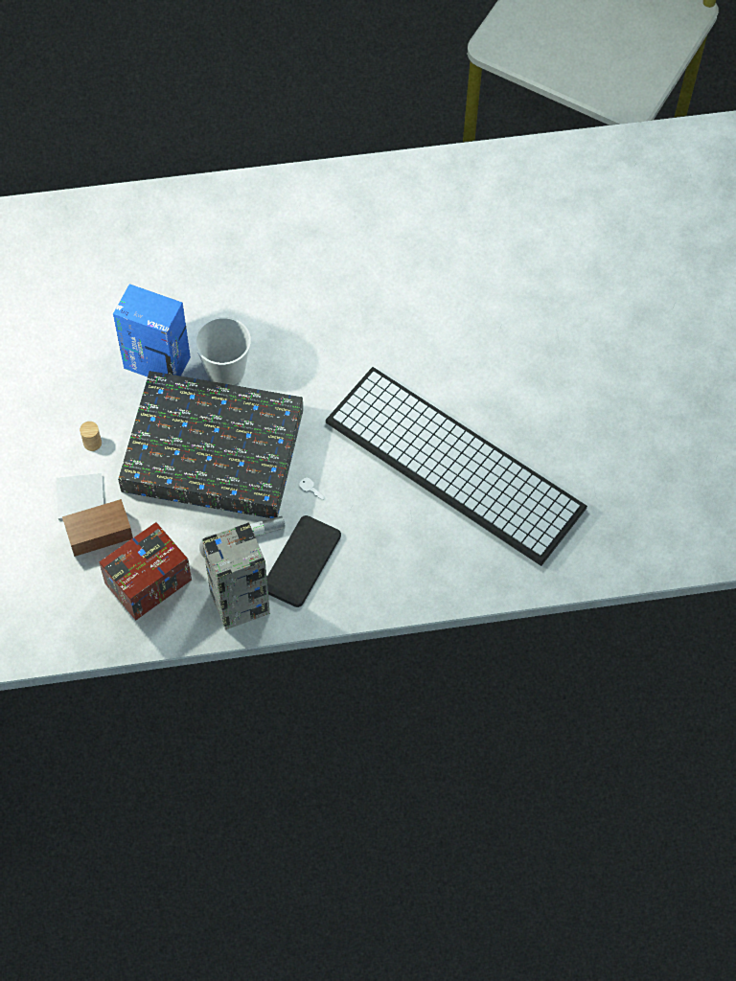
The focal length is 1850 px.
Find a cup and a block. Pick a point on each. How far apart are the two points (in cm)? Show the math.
Cup: pixel (223, 349), depth ≈ 310.6 cm
Block: pixel (98, 527), depth ≈ 292.4 cm
Gap in the image plane ≈ 34.9 cm
Depth gap = 310.6 − 292.4 = 18.2 cm
Distance = √(gap in the image plane² + depth gap²) = √(34.9² + 18.2²) = 39.4 cm
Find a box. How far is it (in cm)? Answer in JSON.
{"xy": [237, 576], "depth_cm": 273.7}
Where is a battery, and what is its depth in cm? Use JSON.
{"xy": [268, 526], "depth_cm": 295.2}
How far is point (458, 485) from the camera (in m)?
2.99
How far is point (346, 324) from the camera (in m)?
3.15
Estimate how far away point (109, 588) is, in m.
2.91
